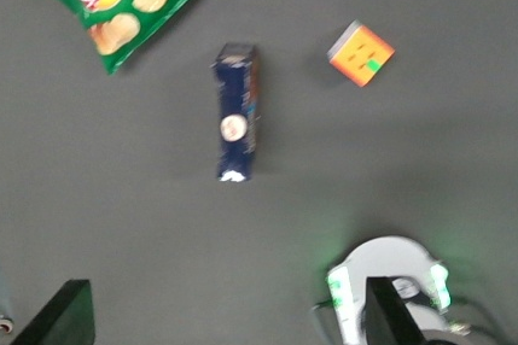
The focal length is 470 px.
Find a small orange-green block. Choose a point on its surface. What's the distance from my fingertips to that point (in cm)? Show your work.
Where the fingertips would meet: at (224, 278), depth ≈ 16.3 cm
Small orange-green block: at (359, 54), depth ≈ 58.8 cm
Forward = object depth - fingertip depth = 58.8 - 16.3 = 42.5 cm
Right of the fingertips ≈ 13.7 cm
Down from the fingertips ≈ -14.4 cm
Straight-line distance = √(forward² + right² + down²) = √(42.5² + 13.7² + (-14.4)²) = 46.9 cm
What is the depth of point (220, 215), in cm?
70.3
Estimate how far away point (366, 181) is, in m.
0.675
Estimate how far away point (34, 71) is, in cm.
62.9
